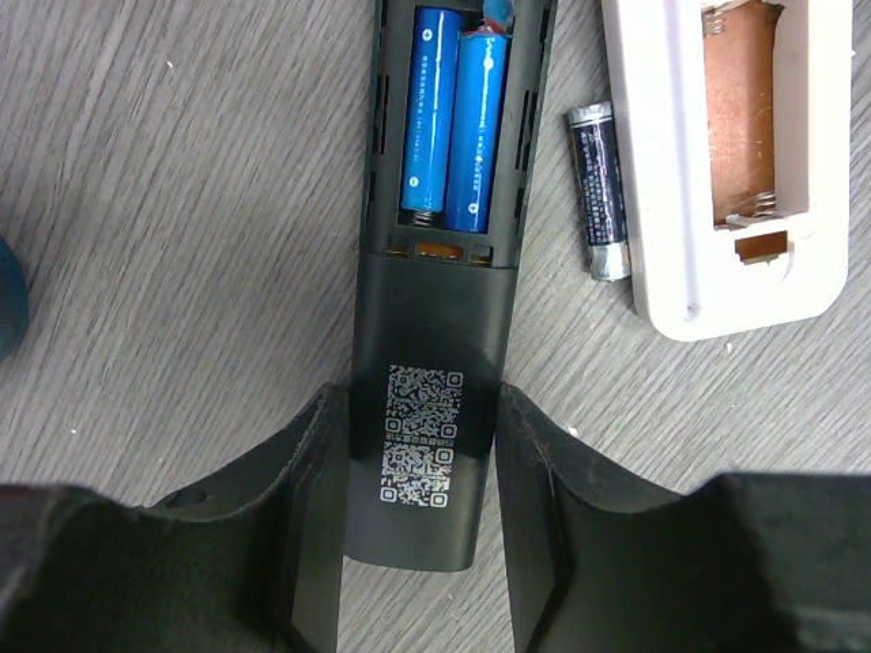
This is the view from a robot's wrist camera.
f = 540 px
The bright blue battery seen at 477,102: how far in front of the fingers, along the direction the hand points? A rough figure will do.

3 cm

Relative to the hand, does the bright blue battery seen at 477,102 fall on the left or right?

Right

